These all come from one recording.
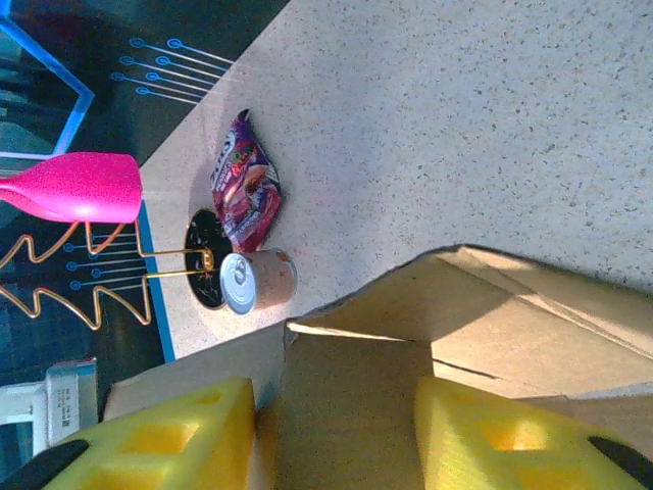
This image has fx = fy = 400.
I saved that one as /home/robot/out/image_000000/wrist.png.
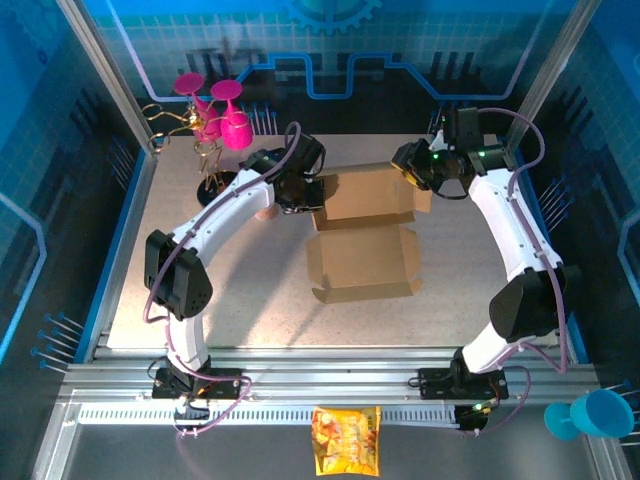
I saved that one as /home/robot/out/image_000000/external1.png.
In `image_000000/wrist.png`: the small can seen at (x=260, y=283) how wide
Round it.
About 3in.

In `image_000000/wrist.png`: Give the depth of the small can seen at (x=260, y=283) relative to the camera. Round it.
Roughly 18in.

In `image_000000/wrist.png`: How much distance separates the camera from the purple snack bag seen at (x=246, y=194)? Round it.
Roughly 19in from the viewpoint.

